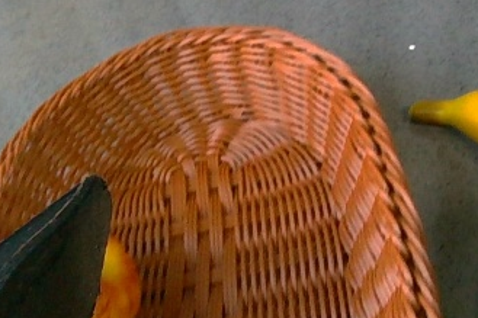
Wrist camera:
Query: At what distance from the camera does the apple basket at <266, 219> appear?
Options: 20.7 centimeters | 12.6 centimeters | 55.9 centimeters | 34.0 centimeters
Result: 34.0 centimeters
Query: Give the lateral move that would center the gripper on the apple basket at <266, 219>.
Options: left by 2.0 centimeters | right by 2.0 centimeters
Result: left by 2.0 centimeters
Query: Which way, up or down in its own camera frame, should the end effector shift to point directly at the apple basket at <266, 219>?
Options: up | down
Result: down
